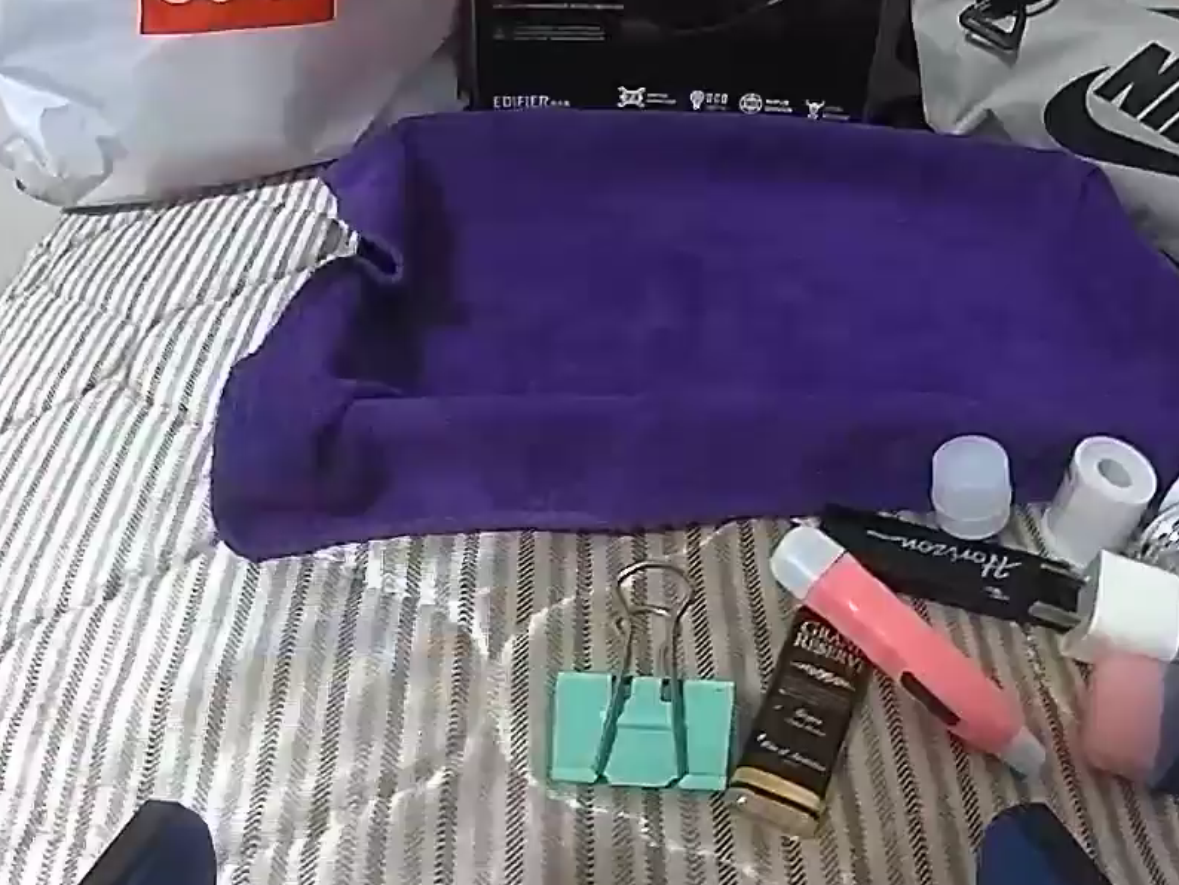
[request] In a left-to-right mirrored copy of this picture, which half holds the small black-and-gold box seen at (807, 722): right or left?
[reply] left
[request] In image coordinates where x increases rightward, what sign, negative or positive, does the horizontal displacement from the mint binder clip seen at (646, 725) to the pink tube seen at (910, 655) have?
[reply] positive
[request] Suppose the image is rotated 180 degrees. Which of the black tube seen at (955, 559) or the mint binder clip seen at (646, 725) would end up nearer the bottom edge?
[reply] the black tube
